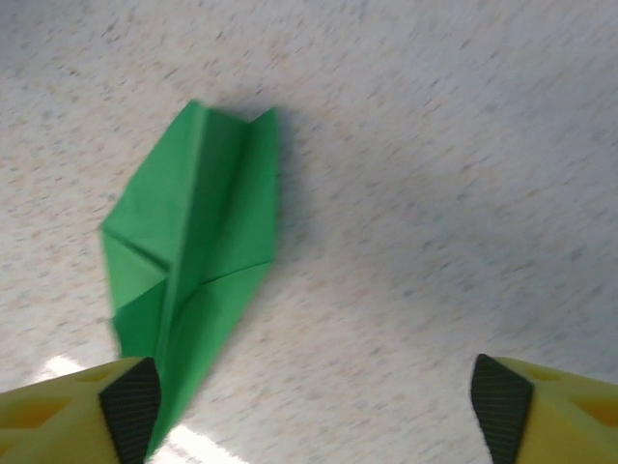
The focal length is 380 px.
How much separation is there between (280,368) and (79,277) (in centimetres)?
13.3

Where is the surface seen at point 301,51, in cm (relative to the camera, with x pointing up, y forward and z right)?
(12.0, 24.5, -0.6)

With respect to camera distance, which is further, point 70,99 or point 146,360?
point 70,99

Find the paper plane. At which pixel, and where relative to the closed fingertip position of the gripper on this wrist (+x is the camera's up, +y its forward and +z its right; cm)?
(194, 251), offset (2.6, 11.6, -6.5)

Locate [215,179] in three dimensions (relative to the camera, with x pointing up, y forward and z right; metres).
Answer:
(0.032, 0.211, -0.053)

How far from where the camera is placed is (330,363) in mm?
216

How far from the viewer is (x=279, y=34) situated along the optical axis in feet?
0.81

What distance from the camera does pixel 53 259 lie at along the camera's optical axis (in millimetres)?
229

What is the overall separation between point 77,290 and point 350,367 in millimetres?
169

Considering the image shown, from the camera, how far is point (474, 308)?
21.8 cm

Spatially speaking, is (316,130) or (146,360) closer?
(146,360)

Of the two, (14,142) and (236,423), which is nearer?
(236,423)

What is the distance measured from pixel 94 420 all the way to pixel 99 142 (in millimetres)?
218

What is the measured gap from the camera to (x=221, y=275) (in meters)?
0.21

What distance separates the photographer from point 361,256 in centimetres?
22.5

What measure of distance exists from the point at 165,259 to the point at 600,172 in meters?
0.27

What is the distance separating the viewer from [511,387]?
0.250 feet

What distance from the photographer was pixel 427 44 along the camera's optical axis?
0.24 m
